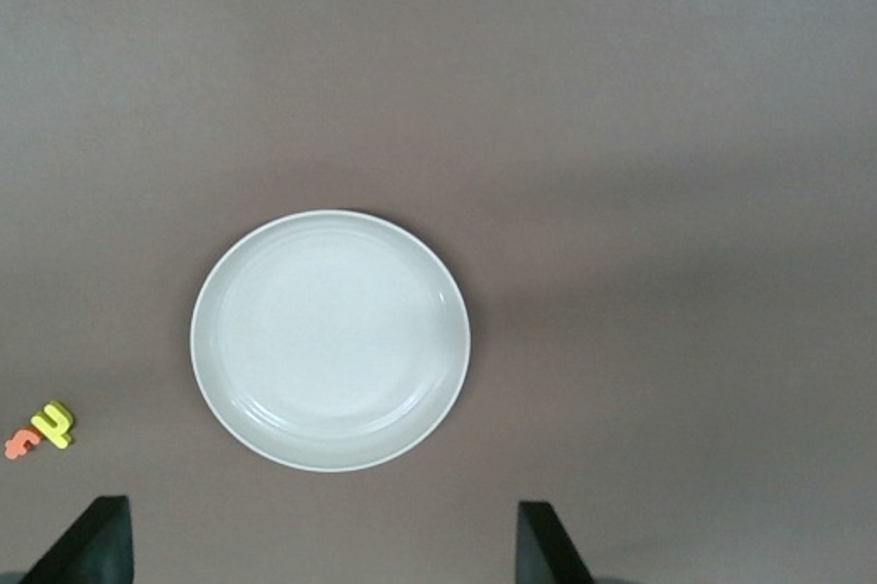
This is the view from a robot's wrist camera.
Measured along the approach axis, the fingertips are short of the plate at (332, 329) by 32.0 cm.
